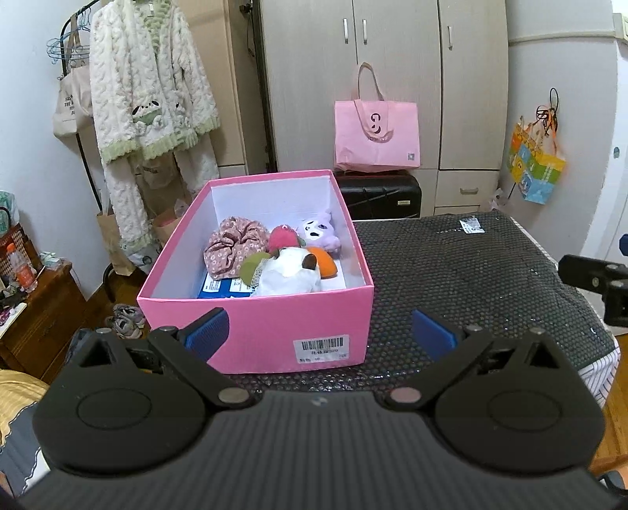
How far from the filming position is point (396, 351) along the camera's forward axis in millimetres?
292

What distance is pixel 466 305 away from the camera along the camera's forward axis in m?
0.337

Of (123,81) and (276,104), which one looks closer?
(123,81)

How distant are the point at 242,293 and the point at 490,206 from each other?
1.268 metres

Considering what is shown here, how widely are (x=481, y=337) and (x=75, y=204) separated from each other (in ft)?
5.236

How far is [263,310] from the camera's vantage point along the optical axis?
8.55 inches

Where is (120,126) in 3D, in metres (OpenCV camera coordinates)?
(-0.586, -0.346, 0.677)

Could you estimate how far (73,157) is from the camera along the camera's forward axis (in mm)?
1010

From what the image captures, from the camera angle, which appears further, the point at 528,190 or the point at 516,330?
the point at 528,190

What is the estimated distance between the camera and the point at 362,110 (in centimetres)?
98.3

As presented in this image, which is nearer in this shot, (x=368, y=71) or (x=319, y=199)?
(x=319, y=199)

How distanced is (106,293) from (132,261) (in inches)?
13.17

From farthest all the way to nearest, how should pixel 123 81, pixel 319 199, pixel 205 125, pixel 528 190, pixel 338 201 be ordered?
pixel 205 125, pixel 528 190, pixel 123 81, pixel 319 199, pixel 338 201

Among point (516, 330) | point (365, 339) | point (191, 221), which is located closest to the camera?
point (365, 339)

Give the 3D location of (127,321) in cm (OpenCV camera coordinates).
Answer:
(-87.0, 36.2, 110.3)

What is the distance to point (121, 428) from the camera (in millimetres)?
41

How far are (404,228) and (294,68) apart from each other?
2.714 feet

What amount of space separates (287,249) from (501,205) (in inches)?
49.24

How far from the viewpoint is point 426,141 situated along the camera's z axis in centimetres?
112.4

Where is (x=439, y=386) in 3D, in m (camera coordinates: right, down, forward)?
(0.030, 0.036, 0.061)

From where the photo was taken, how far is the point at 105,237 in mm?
1172

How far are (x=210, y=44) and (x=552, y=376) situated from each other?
1.380 meters

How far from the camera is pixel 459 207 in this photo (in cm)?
129.3
